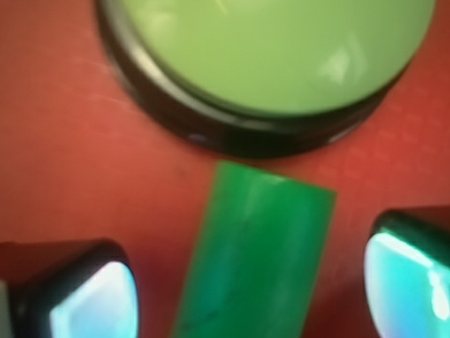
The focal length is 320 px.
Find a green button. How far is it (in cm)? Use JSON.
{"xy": [281, 15], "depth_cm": 6.4}
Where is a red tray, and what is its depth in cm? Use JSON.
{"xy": [68, 163], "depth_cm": 8.5}
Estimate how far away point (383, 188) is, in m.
0.098
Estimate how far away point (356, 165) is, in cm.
9.7
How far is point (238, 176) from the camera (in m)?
0.069
